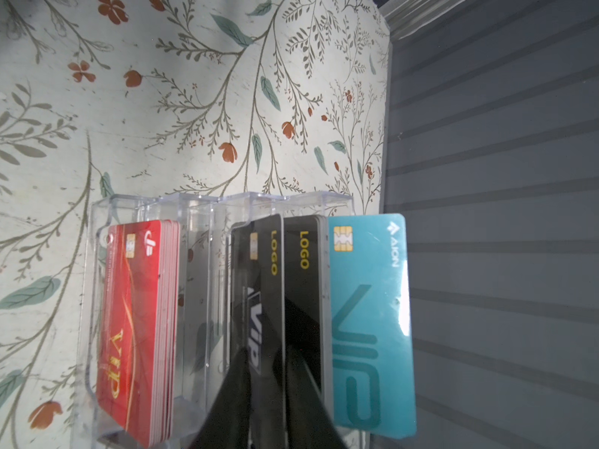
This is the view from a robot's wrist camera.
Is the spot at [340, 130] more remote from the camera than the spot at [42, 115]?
Yes
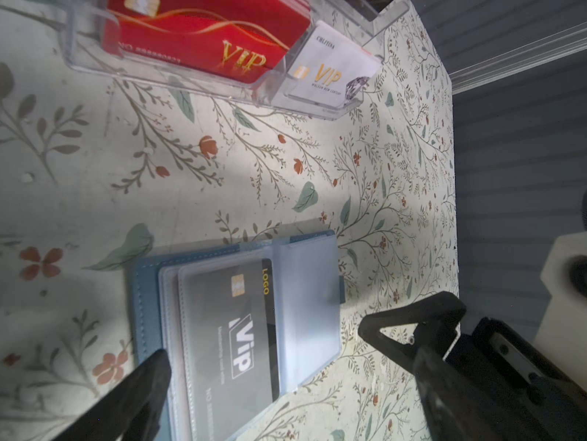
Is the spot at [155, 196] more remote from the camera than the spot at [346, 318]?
No
